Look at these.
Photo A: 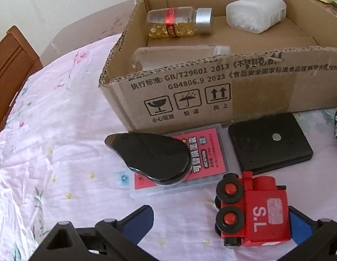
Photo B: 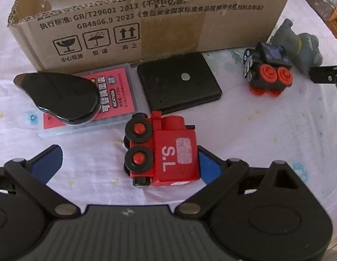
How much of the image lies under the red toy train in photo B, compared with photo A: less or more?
More
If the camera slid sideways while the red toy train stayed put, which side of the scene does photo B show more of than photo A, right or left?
Right
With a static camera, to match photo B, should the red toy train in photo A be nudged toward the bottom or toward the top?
Toward the top
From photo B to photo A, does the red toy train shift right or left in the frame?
Right
